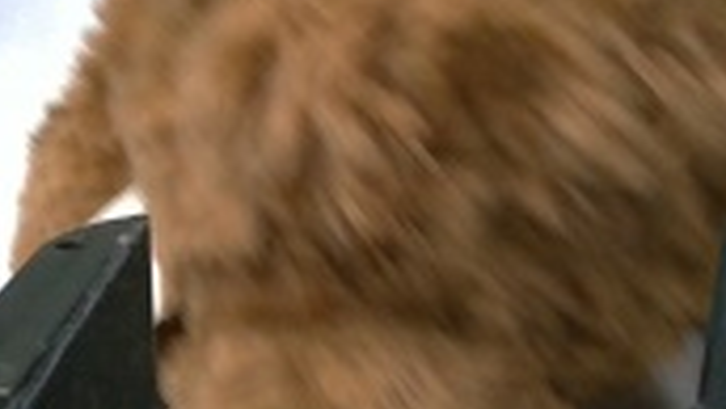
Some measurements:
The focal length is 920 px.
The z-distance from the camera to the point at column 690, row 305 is 15.5 cm.
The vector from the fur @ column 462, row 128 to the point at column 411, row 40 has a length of 1.5 cm.
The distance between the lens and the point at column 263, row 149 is 14.0 cm.
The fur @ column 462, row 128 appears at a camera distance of 13.6 cm.
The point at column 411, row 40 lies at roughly 13.5 cm from the camera.
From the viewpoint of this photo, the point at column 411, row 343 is 14.3 cm away.
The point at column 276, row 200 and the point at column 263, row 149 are 0.8 cm apart.
